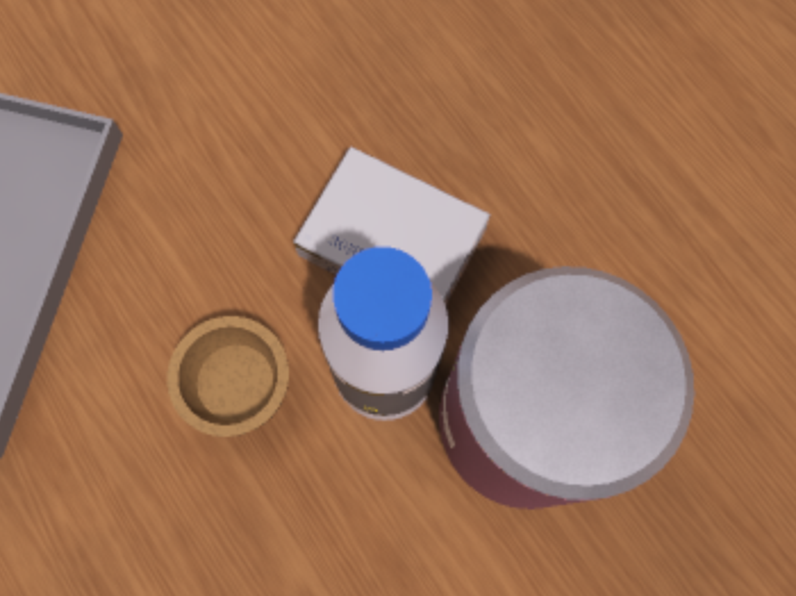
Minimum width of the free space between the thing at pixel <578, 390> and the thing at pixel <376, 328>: 5 millimeters
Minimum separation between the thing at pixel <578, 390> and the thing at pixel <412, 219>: 20 millimeters
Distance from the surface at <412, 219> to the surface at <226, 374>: 106 millimeters
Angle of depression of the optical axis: 74 deg
